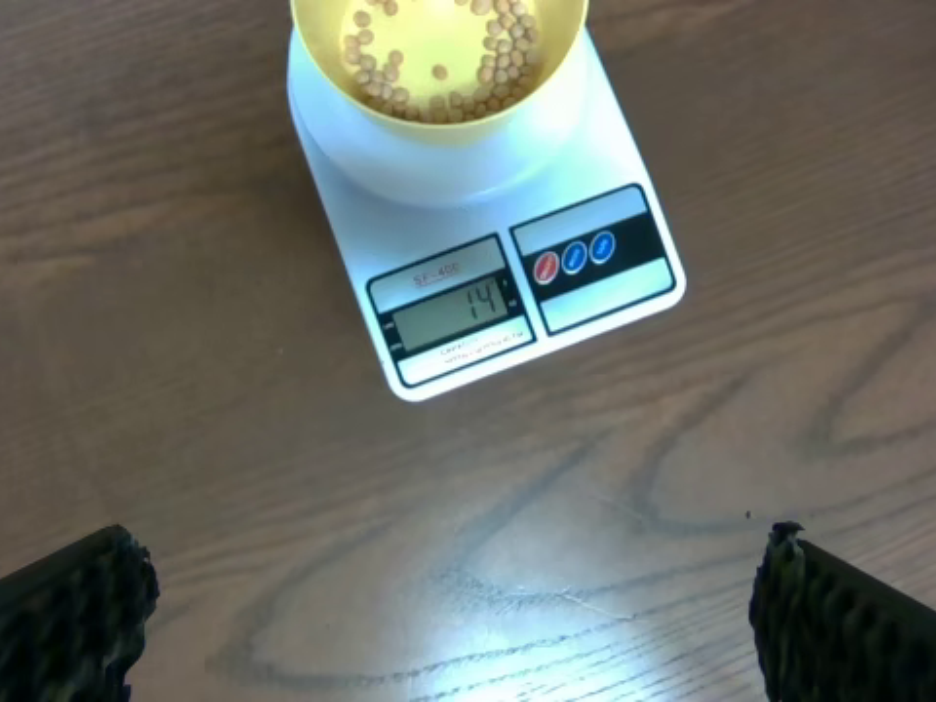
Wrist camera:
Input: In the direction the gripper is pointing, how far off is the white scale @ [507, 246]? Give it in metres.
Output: Approximately 0.224 m.
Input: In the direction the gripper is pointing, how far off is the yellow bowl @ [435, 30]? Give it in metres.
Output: Approximately 0.257 m.
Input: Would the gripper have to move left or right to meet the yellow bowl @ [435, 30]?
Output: Left.
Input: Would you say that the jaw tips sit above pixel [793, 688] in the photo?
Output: Yes.
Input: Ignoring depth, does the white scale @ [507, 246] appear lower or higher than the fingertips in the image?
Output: Higher.
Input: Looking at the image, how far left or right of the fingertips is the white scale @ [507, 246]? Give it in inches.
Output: Right: 0.9 in.
